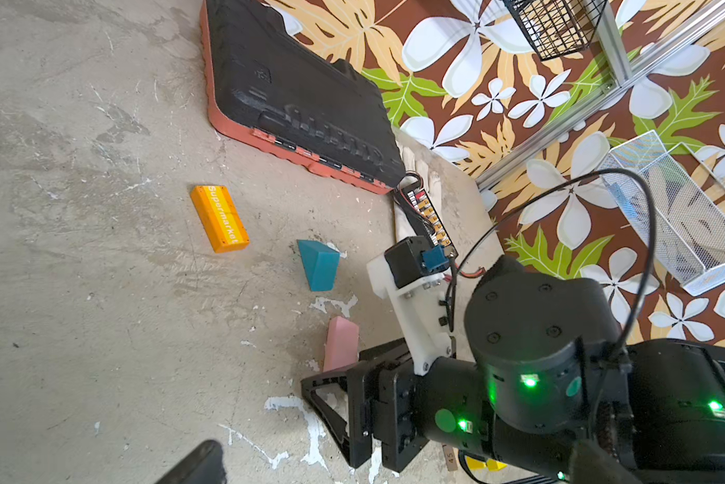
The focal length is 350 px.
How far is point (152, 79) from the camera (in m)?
0.34
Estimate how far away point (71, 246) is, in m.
0.23
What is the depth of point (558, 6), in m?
0.60
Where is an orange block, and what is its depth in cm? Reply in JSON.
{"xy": [213, 200], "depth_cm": 31.3}
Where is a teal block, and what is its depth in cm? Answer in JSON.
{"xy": [321, 259], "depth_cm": 36.4}
